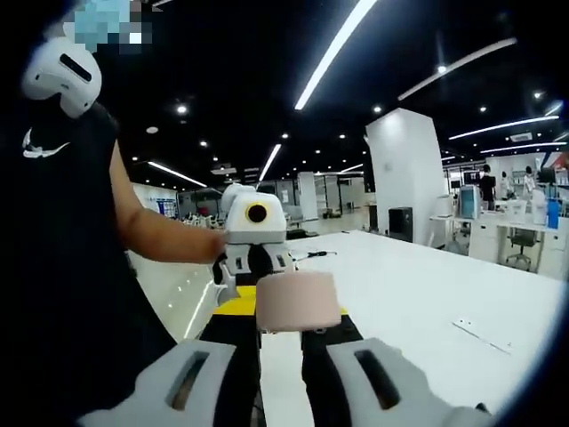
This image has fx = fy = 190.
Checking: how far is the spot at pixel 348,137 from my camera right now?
About 163.5 inches
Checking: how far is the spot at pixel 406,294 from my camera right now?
About 22.8 inches
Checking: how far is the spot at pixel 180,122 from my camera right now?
About 111.3 inches
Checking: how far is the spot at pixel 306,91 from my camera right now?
About 79.6 inches
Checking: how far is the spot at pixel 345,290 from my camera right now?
About 29.3 inches
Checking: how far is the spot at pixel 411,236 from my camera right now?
About 96.0 inches
